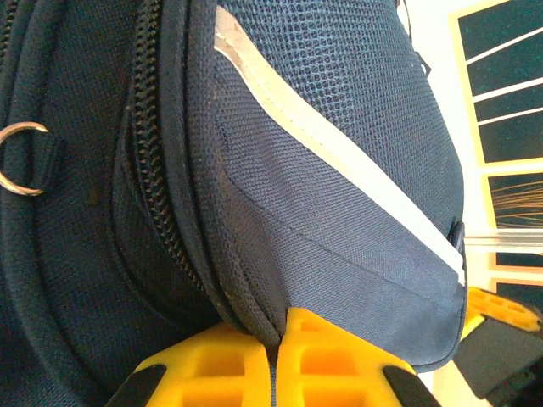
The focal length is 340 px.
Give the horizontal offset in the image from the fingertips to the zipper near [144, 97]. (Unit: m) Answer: Left 0.024m
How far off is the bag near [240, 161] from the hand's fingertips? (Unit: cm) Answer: 4.9cm
